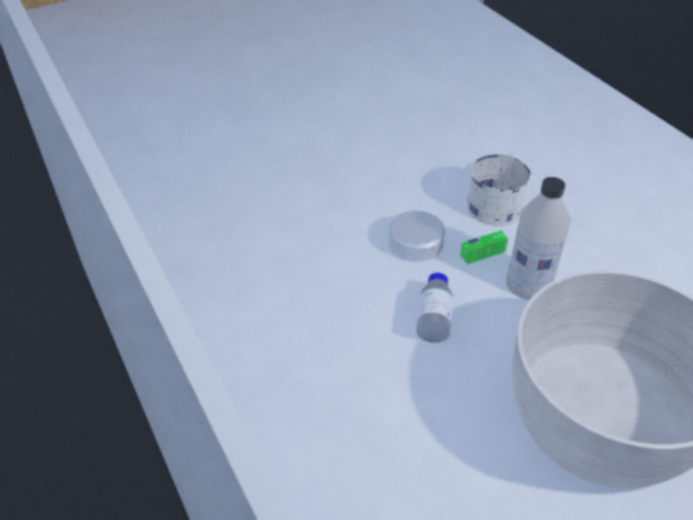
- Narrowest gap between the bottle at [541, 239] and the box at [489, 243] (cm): 3.6
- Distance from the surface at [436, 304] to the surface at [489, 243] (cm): 16.5
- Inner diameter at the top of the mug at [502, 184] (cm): 9.0
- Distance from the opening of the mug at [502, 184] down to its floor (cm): 7.0
